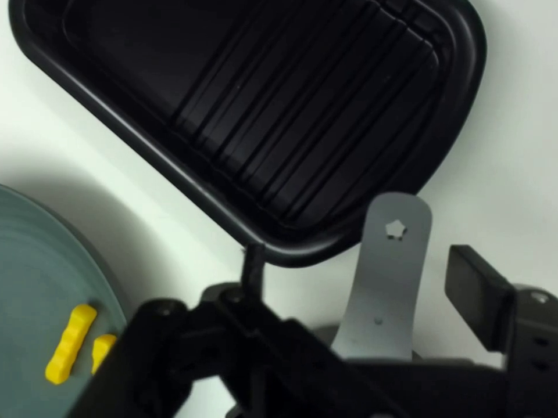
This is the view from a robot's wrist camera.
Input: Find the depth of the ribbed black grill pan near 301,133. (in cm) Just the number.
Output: 24.0
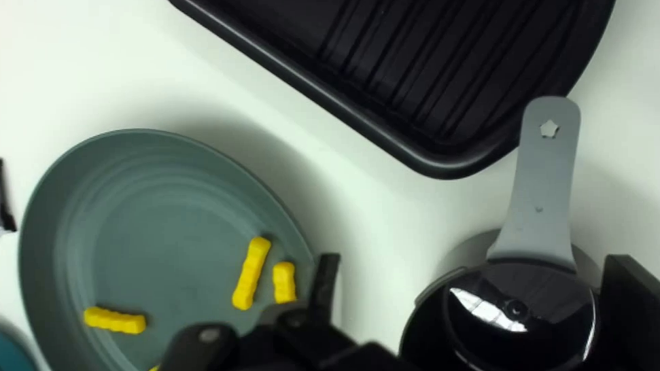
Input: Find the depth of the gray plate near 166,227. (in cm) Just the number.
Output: 38.3
